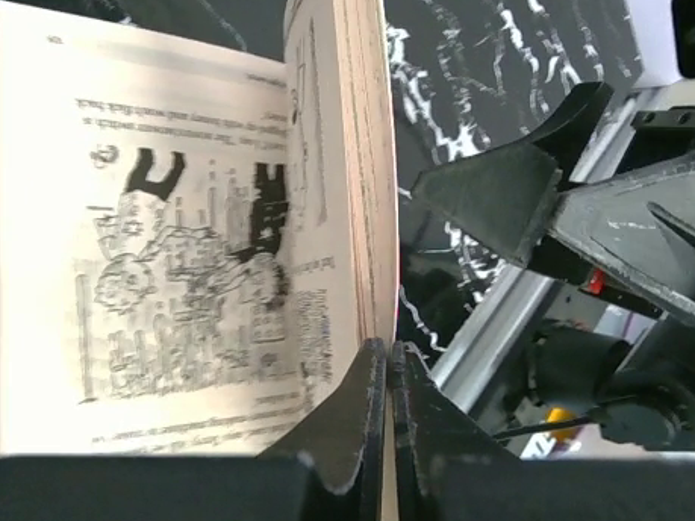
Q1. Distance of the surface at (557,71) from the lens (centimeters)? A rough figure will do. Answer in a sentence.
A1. The distance between the lens and the surface at (557,71) is 44 centimeters.

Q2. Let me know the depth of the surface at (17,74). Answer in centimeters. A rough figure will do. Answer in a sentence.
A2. From the viewpoint of this photo, the surface at (17,74) is 22 centimeters away.

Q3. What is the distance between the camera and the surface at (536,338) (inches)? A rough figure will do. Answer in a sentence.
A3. From where the picture was taken, the surface at (536,338) is about 17 inches away.

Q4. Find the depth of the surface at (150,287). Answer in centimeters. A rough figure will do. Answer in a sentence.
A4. The distance from the camera to the surface at (150,287) is 24 centimeters.

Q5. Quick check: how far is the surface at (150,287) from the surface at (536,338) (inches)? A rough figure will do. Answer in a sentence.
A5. From the surface at (150,287) to the surface at (536,338) it is 12 inches.

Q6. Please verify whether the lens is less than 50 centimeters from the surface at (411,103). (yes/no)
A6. yes

